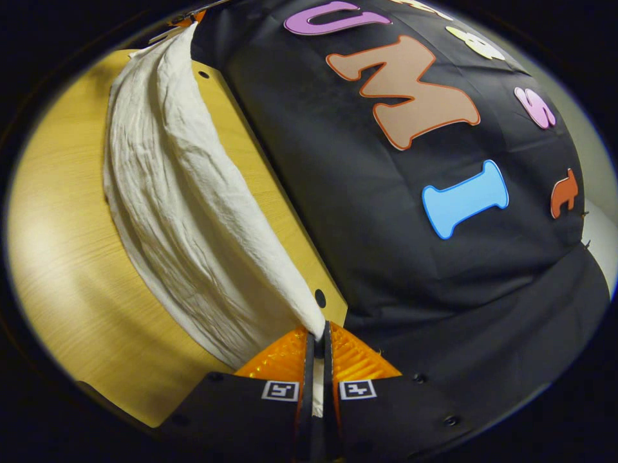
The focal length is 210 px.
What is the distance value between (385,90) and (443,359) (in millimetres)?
961

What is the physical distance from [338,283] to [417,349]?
1.441 ft

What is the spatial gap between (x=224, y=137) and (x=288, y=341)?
499 millimetres

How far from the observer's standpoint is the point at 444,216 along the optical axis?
0.454m

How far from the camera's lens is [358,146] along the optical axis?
45.3 centimetres

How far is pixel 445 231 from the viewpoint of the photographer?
1.535ft

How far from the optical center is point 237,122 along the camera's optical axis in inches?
19.50

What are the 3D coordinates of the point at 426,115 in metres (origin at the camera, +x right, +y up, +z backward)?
(0.279, 0.323, -0.363)

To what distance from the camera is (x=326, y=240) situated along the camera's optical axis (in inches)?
23.85

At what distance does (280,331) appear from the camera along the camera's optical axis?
12.9cm

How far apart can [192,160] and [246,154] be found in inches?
17.17

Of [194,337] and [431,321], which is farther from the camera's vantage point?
[431,321]

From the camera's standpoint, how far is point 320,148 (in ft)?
1.602

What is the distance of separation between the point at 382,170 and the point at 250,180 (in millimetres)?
318

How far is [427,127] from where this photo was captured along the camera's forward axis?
1.238 feet

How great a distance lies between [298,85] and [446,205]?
533 mm

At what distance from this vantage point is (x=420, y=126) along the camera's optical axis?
38.2cm

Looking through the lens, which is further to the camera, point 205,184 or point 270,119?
point 270,119

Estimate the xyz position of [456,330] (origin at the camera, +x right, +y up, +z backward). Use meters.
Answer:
(0.544, -0.415, -0.535)

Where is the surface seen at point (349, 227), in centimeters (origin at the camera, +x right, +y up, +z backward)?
(11.0, 1.1, -55.2)

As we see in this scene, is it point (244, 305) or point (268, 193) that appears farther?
point (268, 193)

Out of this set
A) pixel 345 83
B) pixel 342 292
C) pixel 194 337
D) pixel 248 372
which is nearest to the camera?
pixel 248 372

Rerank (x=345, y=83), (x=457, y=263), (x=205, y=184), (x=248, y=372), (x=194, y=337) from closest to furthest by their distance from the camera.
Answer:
(x=248, y=372)
(x=205, y=184)
(x=194, y=337)
(x=345, y=83)
(x=457, y=263)
